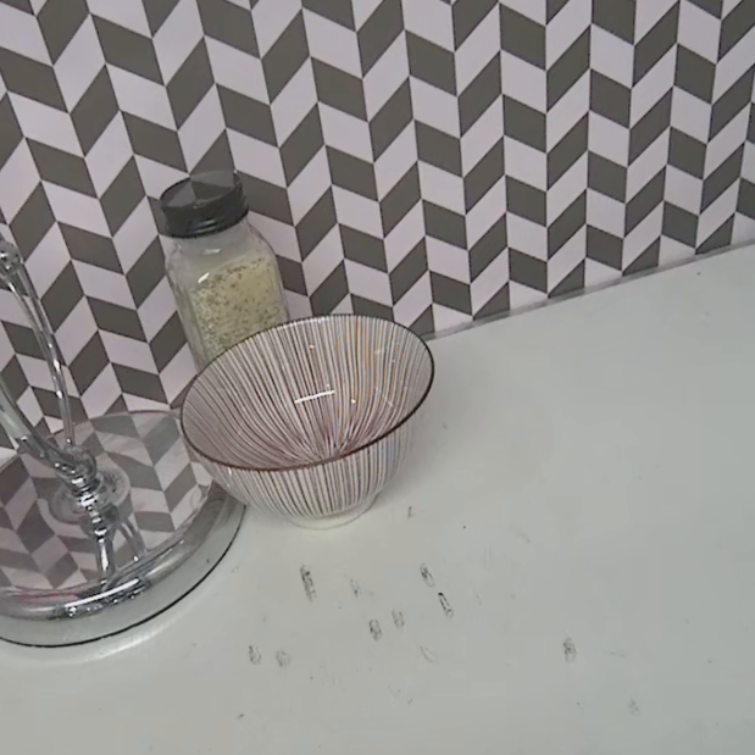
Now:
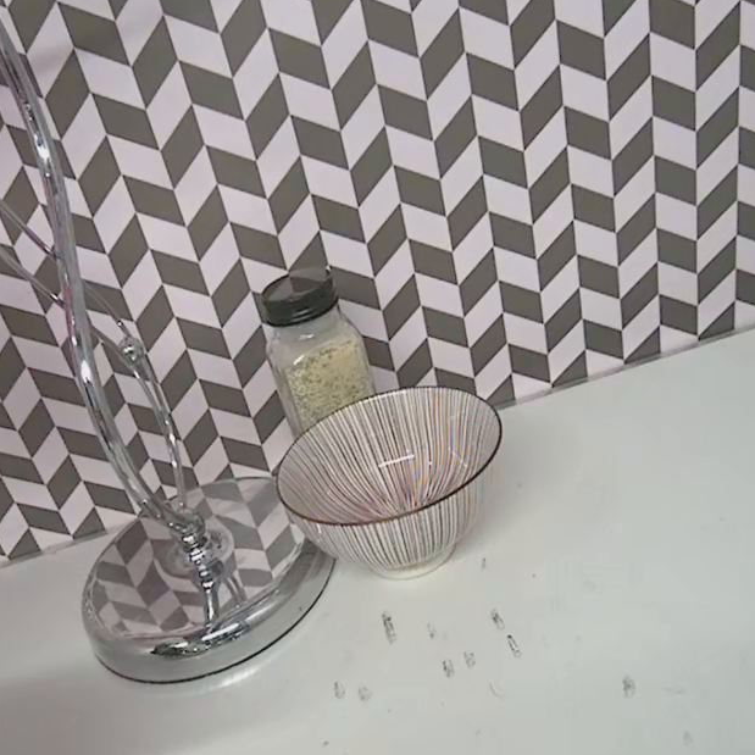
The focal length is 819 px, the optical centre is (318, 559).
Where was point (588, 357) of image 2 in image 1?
[511, 289]
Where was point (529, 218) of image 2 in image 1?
[457, 131]
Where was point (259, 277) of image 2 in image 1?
[155, 179]
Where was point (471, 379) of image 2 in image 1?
[389, 308]
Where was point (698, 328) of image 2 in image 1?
[623, 263]
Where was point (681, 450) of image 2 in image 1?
[610, 393]
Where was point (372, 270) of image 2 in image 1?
[285, 178]
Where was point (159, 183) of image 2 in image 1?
[35, 57]
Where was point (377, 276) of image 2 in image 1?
[290, 186]
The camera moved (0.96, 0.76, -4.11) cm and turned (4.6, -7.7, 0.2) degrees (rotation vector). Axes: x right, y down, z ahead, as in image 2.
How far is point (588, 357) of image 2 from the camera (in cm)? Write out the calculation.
Match in image 1: (511, 289)
Lens distortion: small, but non-square pixels can throw off triangulation
Depth by eye ≈ 55.0 cm
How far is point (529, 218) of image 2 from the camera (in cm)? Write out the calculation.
Match in image 1: (457, 131)
Lens distortion: small, but non-square pixels can throw off triangulation
Depth by eye ≈ 49.8 cm
